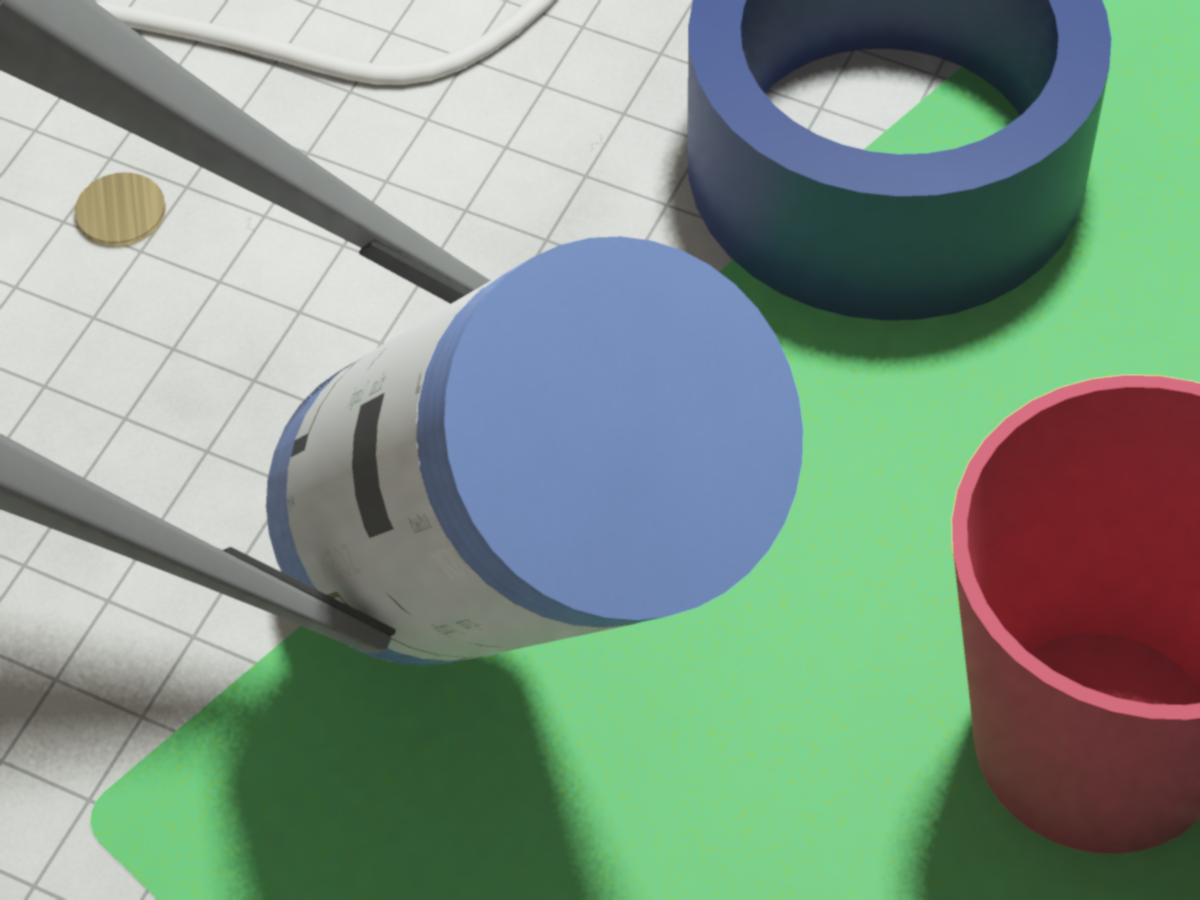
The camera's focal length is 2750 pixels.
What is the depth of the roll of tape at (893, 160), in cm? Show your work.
Real size ≈ 9.8 cm
Opposite edges: (688, 160), (1091, 160)
Size in the image = 1091 − 688 = 403 px
Depth = focal length × real size / size in the image = 2750 × 9.8 / 403 = 66.9 cm
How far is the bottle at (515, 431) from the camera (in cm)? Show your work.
Real size ≈ 6.6 cm
Opposite edges: (445, 307), (626, 625)
Size in the image = √((626 − 445)² + (625 − 307)²) = 366 px
Depth = focal length × real size / size in the image = 2750 × 6.6 / 366 = 49.6 cm
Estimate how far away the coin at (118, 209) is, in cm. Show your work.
Real size ≈ 2.3 cm
Opposite edges: (75, 218), (164, 200)
Size in the image = √((164 − 75)² + (218 − 200)²) = 91 px
Depth = focal length × real size / size in the image = 2750 × 2.3 / 91 = 69.5 cm
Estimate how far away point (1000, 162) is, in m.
0.636
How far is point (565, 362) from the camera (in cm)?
46.4
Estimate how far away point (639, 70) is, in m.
0.718
